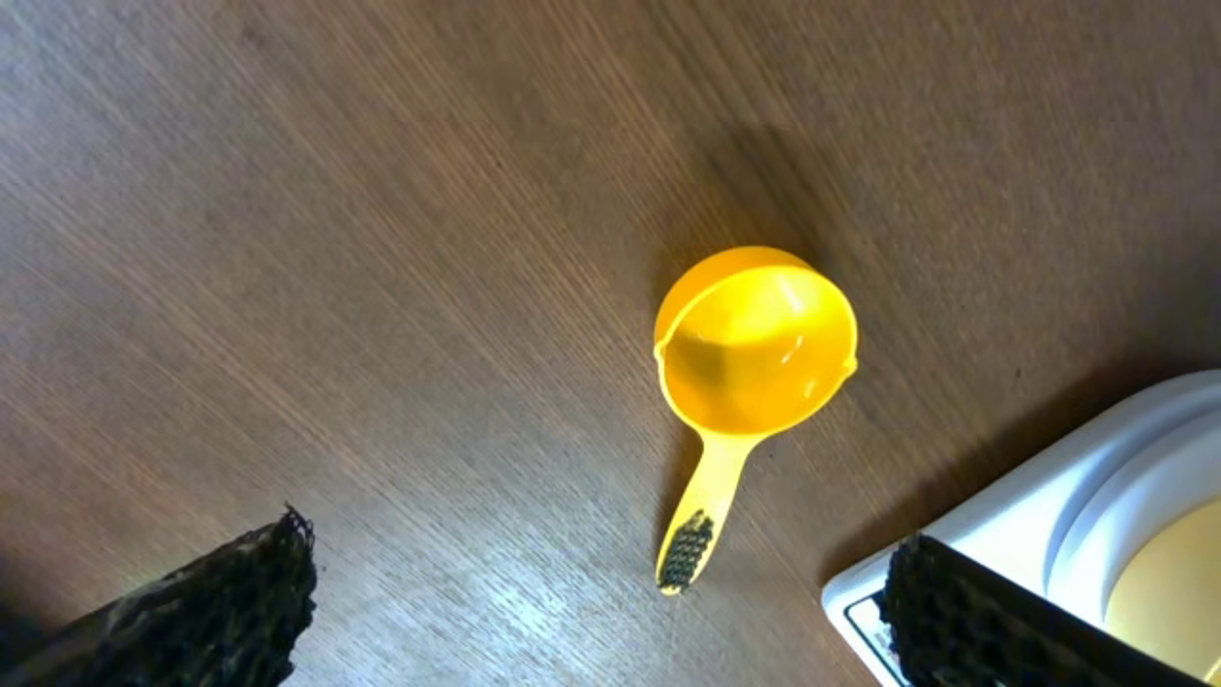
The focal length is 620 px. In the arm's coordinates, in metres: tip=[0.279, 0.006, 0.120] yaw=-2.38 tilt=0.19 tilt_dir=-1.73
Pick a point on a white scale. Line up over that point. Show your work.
White scale: at (1061, 521)
Spot straight below the gripper: (552, 315)
Offset right in the image ≈ 0.205 m
Offset up in the image ≈ -0.088 m
Image right, in the arm's axes = (cos(yaw), sin(yaw)) = (cos(-2.38), sin(-2.38)) = (-0.724, -0.690)
Image up, in the arm's axes = (-sin(yaw), cos(yaw)) = (0.690, -0.724)
Move = offset right × image right + offset up × image up = 0.205 × (-0.724, -0.690) + (-0.088) × (0.690, -0.724) = (-0.209, -0.078) m
Goal = tip + move = (0.279, 0.006) + (-0.209, -0.078) = (0.070, -0.072) m
Length of the move = √((-0.209)² + (-0.078)²) = 0.223 m
Lined up before moving (within 0.02 m)? 0.223 ≥ 0.02, so no
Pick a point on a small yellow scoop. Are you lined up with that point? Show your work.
Small yellow scoop: at (756, 323)
Spot straight below the gripper: (552, 315)
Offset right in the image ≈ 0.073 m
Offset up in the image ≈ -0.005 m
Image right, in the arm's axes = (cos(yaw), sin(yaw)) = (cos(-2.38), sin(-2.38)) = (-0.724, -0.690)
Image up, in the arm's axes = (-sin(yaw), cos(yaw)) = (0.690, -0.724)
Move = offset right × image right + offset up × image up = 0.073 × (-0.724, -0.690) + (-0.005) × (0.690, -0.724) = (-0.056, -0.047) m
Goal = tip + move = (0.279, 0.006) + (-0.056, -0.047) = (0.223, -0.041) m
Length of the move = √((-0.056)² + (-0.047)²) = 0.073 m
Lined up (within 0.02 m)? 0.073 ≥ 0.02, so no
